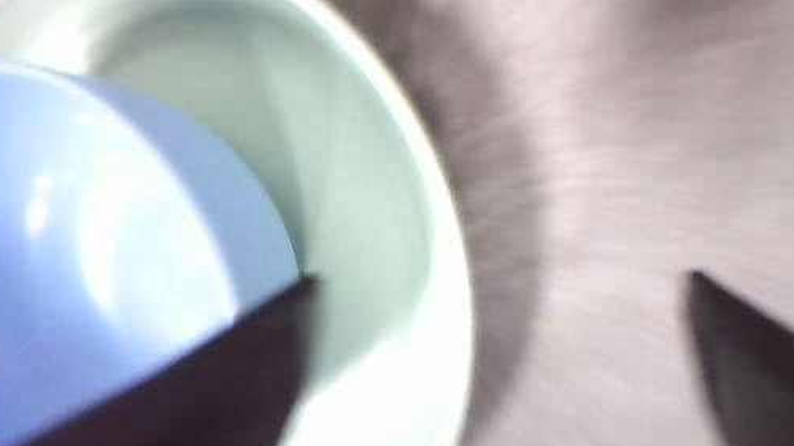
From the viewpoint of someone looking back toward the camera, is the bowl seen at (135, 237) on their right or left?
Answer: Right.
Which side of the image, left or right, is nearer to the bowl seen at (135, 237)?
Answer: Left.
